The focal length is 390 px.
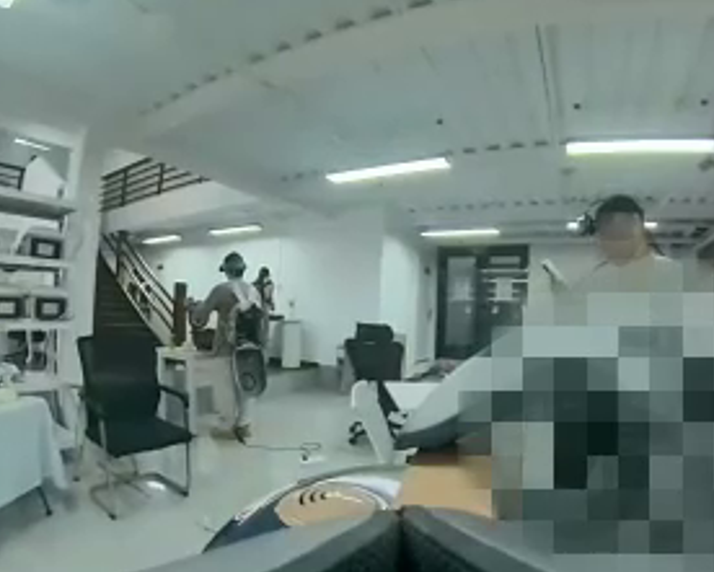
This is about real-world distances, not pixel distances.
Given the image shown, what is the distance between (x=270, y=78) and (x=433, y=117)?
140.1 cm

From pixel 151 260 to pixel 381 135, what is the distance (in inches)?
166.00

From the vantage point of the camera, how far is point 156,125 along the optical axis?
122.46 inches

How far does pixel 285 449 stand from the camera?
2.924 metres

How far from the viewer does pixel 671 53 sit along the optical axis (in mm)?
1795

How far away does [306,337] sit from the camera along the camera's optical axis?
5.292 metres

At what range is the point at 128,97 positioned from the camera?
2.877 meters

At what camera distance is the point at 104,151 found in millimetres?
2977

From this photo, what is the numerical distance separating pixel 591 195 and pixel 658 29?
10.421 ft

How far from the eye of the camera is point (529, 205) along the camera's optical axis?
5050mm

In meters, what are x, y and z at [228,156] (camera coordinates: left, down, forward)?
(1.381, -1.396, 4.097)

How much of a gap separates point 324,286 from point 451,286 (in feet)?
5.634

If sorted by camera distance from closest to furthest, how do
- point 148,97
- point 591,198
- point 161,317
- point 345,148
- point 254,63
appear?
1. point 254,63
2. point 148,97
3. point 345,148
4. point 591,198
5. point 161,317

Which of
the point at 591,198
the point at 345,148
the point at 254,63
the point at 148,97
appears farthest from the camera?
the point at 591,198

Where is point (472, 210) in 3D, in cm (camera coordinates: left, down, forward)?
(-158.2, -106.6, 525.1)

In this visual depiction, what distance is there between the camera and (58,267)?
2.440 meters

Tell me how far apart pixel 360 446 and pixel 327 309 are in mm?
2416

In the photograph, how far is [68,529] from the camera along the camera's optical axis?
152.9cm

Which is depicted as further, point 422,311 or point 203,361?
point 422,311

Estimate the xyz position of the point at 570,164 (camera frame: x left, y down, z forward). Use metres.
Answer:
(-2.204, -1.324, 3.681)

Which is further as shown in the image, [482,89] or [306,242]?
[306,242]

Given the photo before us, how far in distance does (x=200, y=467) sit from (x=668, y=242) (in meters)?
6.143

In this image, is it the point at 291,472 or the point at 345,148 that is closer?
the point at 291,472
